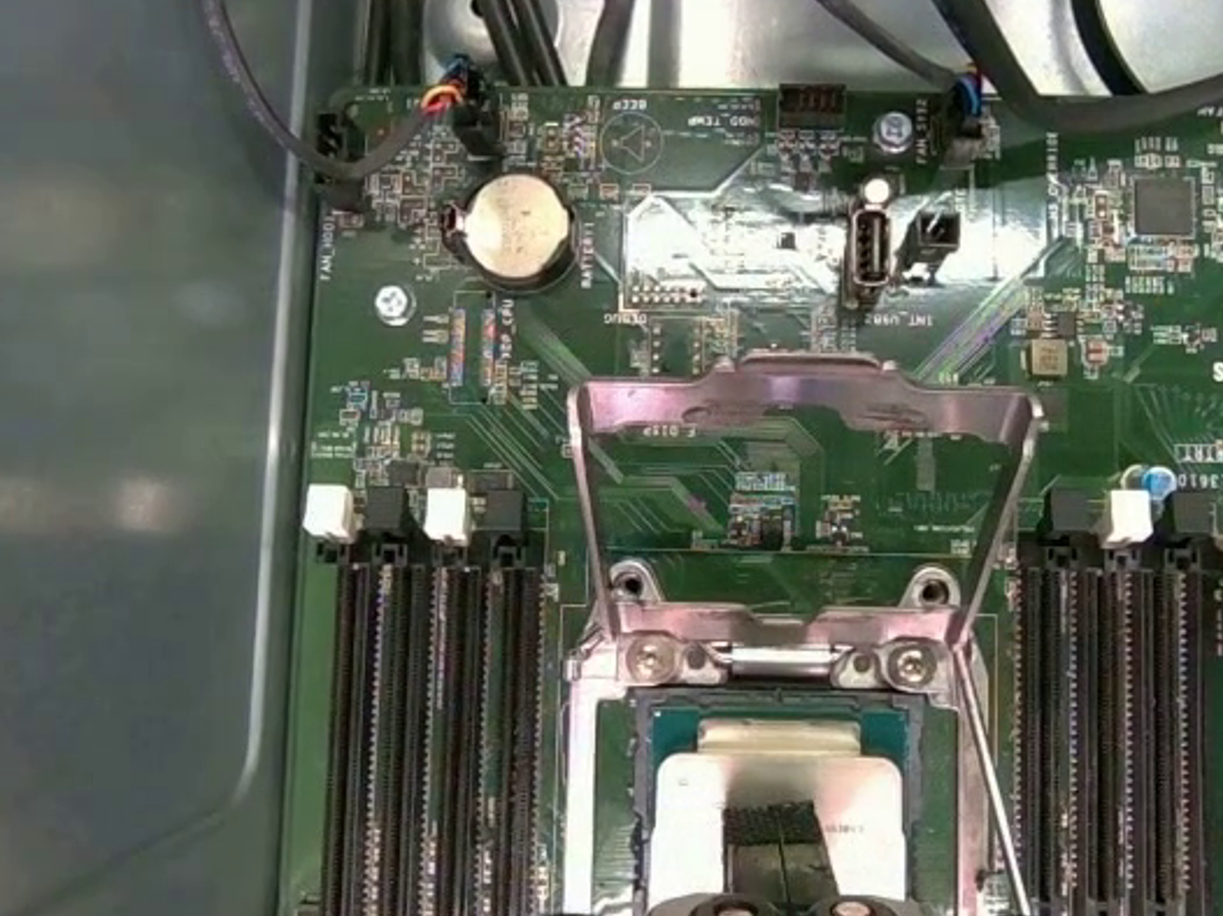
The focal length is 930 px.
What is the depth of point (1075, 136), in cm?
17.7
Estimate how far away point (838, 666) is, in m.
0.164
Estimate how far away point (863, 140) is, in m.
0.178
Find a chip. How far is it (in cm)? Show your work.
Pixel: (1161, 198)
Opposite edges: (1133, 206), (1193, 206)
Size in the image = 1193 - 1133 = 60 px
Real size ≈ 1.2 cm
Depth = focal length · real size / size in the image = 930 · 1.2 / 60 = 18.6 cm
